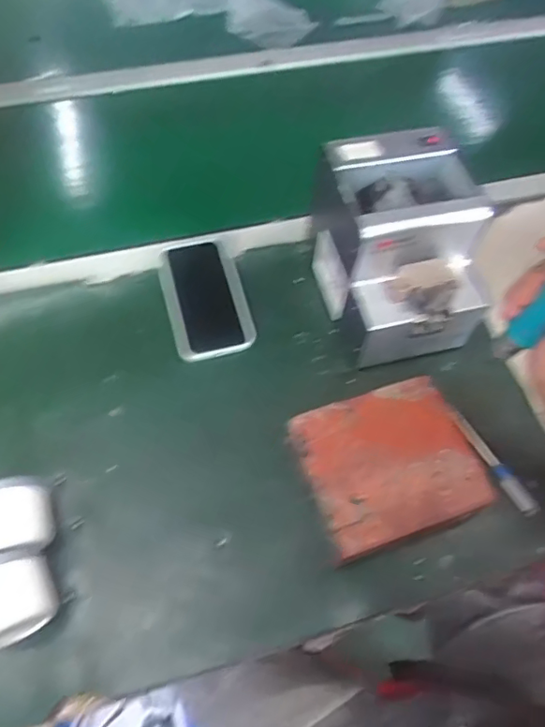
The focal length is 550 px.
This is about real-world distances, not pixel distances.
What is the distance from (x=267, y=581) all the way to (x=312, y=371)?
8.44 inches

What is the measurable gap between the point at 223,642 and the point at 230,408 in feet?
0.687

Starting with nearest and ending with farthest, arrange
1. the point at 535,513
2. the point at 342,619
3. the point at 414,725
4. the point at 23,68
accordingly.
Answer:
the point at 342,619 → the point at 535,513 → the point at 414,725 → the point at 23,68

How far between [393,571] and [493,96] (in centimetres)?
95.0

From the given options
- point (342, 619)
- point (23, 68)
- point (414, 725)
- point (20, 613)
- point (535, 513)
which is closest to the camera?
point (20, 613)

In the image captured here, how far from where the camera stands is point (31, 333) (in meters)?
0.557

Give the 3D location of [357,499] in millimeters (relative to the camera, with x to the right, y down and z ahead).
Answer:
(72, 116, 471)

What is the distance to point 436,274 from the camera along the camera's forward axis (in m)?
0.536

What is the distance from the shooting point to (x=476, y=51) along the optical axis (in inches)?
37.80

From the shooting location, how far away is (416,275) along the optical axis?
53.3cm

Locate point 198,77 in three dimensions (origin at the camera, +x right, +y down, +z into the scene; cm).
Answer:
(-11.0, -42.4, 82.0)

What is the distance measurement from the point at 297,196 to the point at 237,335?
2.155 feet

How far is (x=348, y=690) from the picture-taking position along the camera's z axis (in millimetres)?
596

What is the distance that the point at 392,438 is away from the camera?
1.641ft

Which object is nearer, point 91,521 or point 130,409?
point 91,521

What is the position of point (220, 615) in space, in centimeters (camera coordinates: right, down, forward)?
(-4.3, 20.9, 46.1)

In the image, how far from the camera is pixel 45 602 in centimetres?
42.2

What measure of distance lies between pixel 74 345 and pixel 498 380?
42.7 cm

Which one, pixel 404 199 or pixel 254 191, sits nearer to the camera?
pixel 404 199

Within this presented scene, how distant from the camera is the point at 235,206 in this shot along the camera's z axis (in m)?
1.125

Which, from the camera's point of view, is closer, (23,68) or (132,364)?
(132,364)

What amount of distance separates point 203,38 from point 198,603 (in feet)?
2.729

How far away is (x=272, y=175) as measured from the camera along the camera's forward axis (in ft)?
3.531
